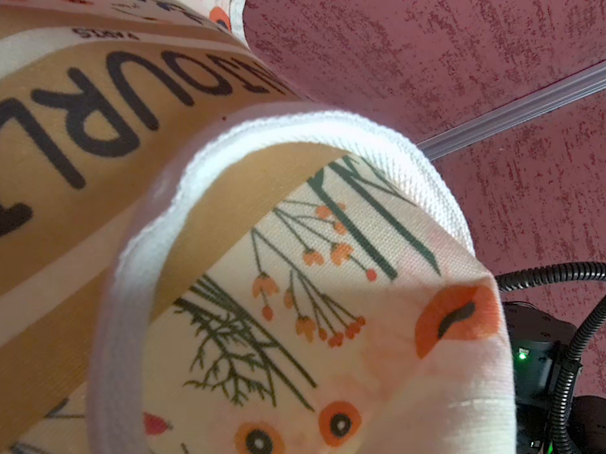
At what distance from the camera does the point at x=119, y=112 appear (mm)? It's roughly 138 mm from the lens.
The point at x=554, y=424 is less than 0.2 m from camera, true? no
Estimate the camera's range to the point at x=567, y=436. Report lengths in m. 0.329 m from the camera.
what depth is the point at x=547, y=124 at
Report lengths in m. I'd estimate 0.829 m.
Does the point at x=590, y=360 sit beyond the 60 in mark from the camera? no
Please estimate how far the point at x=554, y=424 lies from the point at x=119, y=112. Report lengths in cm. Close to 37.2 cm.
